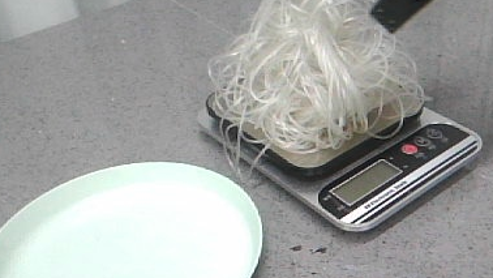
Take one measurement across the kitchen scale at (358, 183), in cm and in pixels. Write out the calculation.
Real size ~ 15.0 cm
Edges: (286, 190), (479, 149)
Size in the image = sqrt((479 - 286)**2 + (190 - 149)**2) = 197 px
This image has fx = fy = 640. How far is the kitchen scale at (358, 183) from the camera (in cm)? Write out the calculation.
Distance = focal length * real size / size in the image = 640 * 15.0 / 197 = 48.7 cm
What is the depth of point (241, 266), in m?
0.416
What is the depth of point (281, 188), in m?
0.489
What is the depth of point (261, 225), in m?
0.459
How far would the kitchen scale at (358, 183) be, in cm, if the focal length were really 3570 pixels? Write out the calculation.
Distance = focal length * real size / size in the image = 3570 * 15.0 / 197 = 271.8 cm
